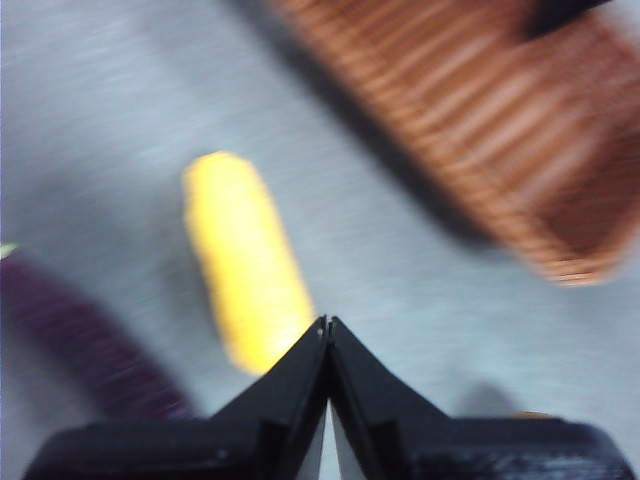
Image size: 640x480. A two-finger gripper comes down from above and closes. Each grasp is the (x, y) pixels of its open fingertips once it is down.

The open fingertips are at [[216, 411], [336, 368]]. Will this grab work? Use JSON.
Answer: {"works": false, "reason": "slips"}

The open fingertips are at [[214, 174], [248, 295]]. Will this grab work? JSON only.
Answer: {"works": false, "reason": "too_narrow"}

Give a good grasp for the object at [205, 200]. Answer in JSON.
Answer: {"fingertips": [[188, 274], [289, 246]]}

